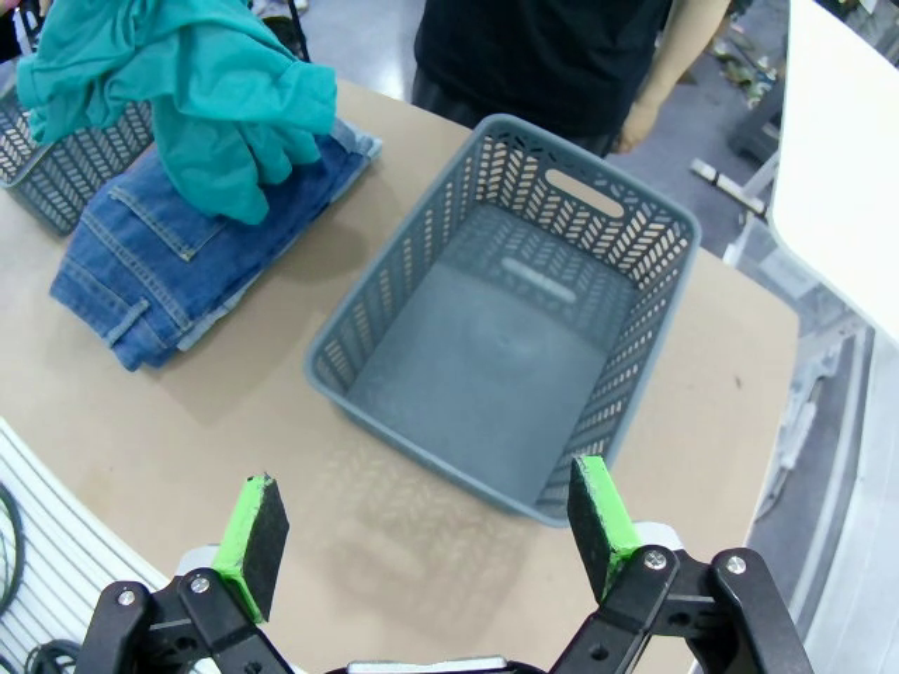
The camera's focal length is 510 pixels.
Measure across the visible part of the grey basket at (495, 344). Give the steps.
True size ≈ 22.2 cm
Edge pixels: (391, 239), (642, 389)
Size in the image = √((642 - 391)² + (389 - 239)²) = 292 px
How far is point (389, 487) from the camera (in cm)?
44.1
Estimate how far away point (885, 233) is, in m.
0.653
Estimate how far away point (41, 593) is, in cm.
36.0
